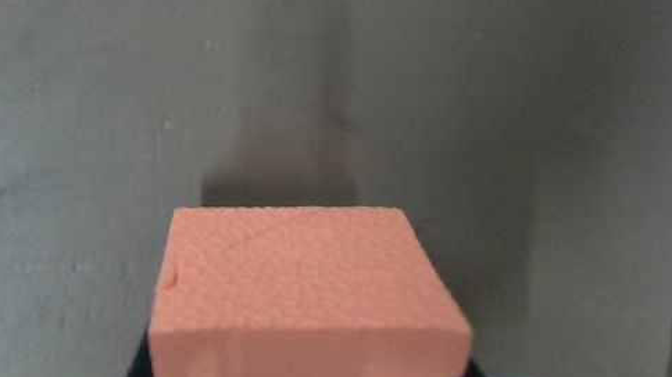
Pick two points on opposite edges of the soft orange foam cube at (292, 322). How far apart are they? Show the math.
Physical span ≈ 5.7 cm
Edges: (150, 322), (467, 322)
Span in the image = 467 - 150 = 317 px
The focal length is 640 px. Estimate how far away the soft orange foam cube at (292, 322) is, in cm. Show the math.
Depth = focal length × physical span / span in the image = 640 × 5.7 / 317 = 11.5 cm
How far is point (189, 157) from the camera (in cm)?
17.7
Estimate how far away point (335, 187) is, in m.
0.179
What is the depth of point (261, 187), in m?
0.178
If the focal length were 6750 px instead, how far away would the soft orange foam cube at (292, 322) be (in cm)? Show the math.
Depth = focal length × physical span / span in the image = 6750 × 5.7 / 317 = 121.4 cm
